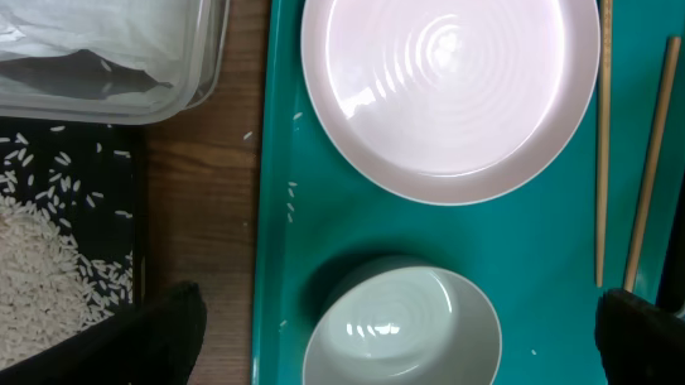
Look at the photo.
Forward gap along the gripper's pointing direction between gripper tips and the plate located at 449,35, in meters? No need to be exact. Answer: The plate located at 449,35 is 0.19 m ahead.
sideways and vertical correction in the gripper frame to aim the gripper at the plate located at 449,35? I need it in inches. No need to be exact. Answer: It's 1 in right and 1 in up.
